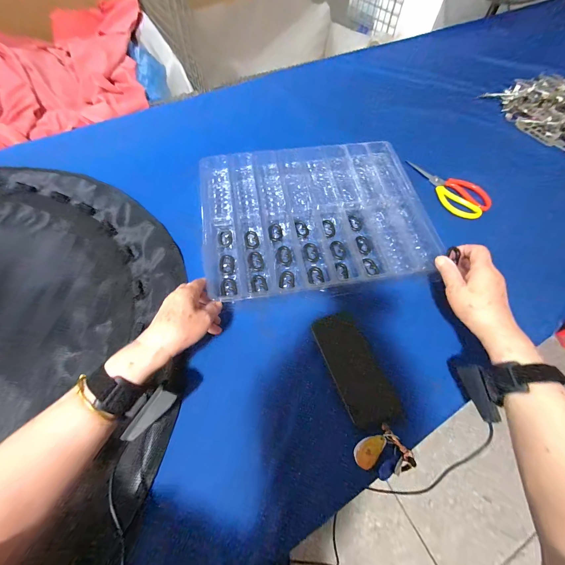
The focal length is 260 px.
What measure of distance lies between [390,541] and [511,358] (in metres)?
0.97

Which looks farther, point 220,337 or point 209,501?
point 220,337

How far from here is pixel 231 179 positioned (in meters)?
0.56

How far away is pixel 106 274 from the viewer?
1.539 ft

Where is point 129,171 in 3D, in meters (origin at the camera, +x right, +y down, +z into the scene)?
(-0.488, -0.354, 0.817)

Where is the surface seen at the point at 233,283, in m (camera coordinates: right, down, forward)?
(-0.085, 0.001, 0.450)

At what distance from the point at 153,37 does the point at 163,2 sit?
364mm

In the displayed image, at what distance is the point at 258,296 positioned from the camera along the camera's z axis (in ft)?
1.43

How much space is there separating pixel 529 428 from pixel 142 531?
0.43 meters

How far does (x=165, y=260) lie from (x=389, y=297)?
421 mm

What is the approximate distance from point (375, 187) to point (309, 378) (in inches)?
16.53

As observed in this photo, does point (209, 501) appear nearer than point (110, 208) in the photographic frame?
Yes

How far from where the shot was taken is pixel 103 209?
575mm

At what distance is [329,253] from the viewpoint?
0.48m

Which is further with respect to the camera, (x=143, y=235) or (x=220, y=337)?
(x=143, y=235)

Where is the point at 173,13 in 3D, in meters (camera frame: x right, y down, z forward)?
(-0.474, -1.165, 1.113)

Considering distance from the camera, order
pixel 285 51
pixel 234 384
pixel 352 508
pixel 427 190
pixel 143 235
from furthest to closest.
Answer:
pixel 285 51 → pixel 352 508 → pixel 427 190 → pixel 143 235 → pixel 234 384

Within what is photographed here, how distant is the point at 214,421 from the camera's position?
1.207 ft

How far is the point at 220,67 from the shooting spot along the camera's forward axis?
1885mm

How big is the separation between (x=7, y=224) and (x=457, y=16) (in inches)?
80.78

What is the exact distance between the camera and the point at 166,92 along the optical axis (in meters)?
1.25

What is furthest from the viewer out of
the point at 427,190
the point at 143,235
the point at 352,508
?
the point at 352,508

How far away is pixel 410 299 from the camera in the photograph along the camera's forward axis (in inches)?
17.68
